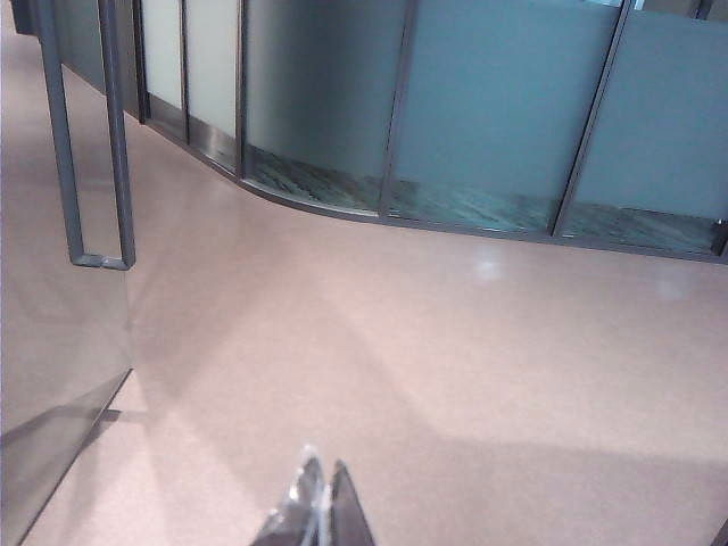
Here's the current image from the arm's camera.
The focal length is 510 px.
The point at (x=618, y=462) and the point at (x=212, y=505) differ in depth, and the closer of them is the point at (x=212, y=505).
The range offset of the point at (x=281, y=151) beyond the point at (x=203, y=448) is 142cm.
In camera coordinates, the point at (x=691, y=470) has a depth of 131cm.
From where the picture was taken, the point at (x=305, y=168) is about 258cm away.
